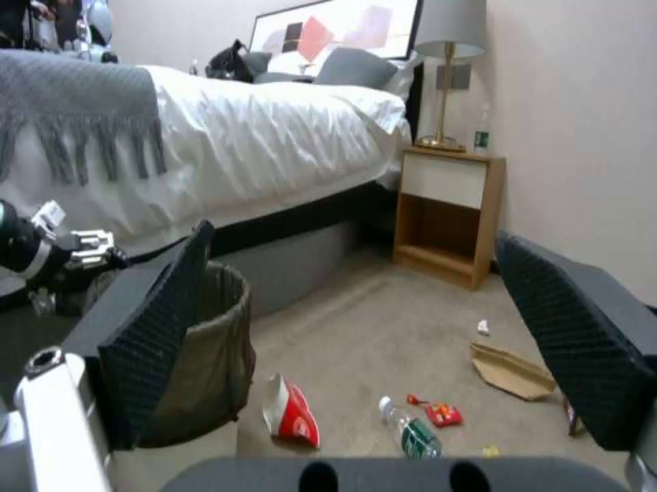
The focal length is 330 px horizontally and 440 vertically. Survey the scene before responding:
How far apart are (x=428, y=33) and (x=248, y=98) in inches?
36.37

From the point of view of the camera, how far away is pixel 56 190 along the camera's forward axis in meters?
0.580

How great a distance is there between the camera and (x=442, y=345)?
102.4 centimetres

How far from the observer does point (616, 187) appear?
1267 mm

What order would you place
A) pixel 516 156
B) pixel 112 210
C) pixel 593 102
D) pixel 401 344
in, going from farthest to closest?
pixel 516 156 > pixel 593 102 > pixel 401 344 > pixel 112 210

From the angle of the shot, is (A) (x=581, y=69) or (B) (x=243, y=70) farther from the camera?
(B) (x=243, y=70)

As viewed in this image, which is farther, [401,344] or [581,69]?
[581,69]

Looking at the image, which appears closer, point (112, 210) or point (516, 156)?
point (112, 210)

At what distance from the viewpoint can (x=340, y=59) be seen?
5.330 feet

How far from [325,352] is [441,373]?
324 millimetres

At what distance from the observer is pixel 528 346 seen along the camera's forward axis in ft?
3.464

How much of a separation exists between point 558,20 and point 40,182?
1712mm

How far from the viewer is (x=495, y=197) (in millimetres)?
1426

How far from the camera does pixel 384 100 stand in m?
1.254

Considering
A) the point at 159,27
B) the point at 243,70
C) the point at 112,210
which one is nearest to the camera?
the point at 112,210

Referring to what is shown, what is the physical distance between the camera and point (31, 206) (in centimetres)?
55.9

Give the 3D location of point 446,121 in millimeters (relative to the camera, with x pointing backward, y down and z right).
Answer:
(-1622, -455, 578)

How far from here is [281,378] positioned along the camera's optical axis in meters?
0.679

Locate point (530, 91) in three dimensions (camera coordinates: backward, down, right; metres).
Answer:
(-1.397, -0.492, 0.861)

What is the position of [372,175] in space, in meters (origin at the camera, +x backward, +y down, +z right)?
(-1.334, -0.209, 0.175)

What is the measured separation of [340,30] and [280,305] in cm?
129.9

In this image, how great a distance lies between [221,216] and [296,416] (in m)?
0.437

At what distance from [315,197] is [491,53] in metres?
0.993
